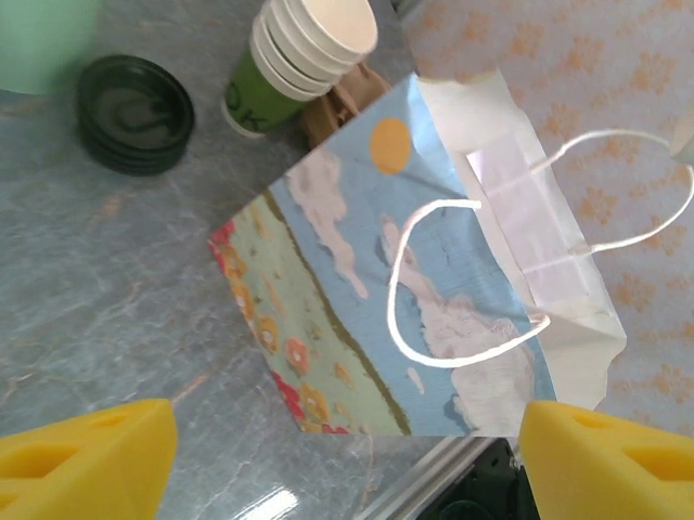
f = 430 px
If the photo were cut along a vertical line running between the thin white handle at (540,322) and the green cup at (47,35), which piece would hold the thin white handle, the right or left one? right
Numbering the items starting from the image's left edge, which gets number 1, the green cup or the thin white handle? the green cup
